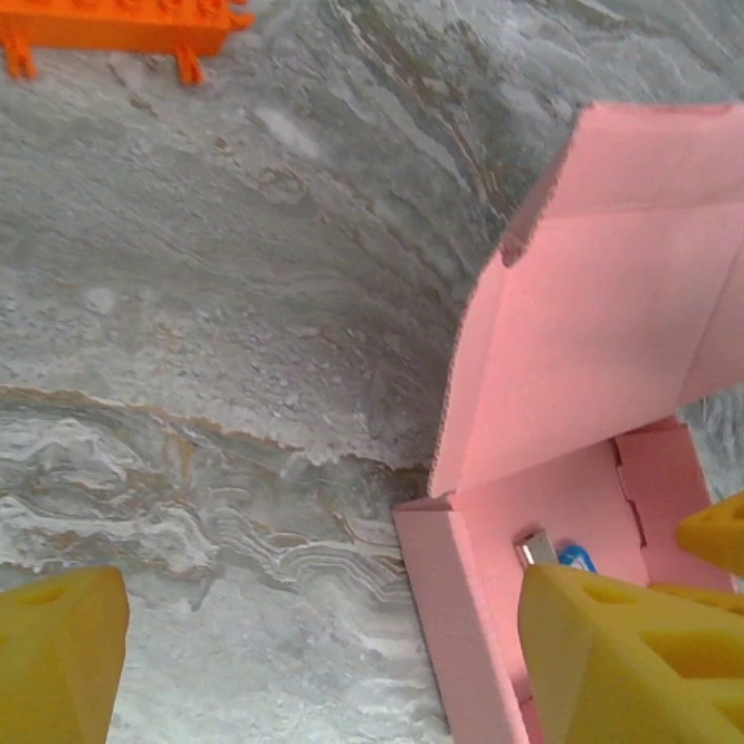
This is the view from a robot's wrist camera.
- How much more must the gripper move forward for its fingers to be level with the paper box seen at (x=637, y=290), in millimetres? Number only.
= 152
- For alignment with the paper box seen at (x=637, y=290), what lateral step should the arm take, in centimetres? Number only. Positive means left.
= -11.9
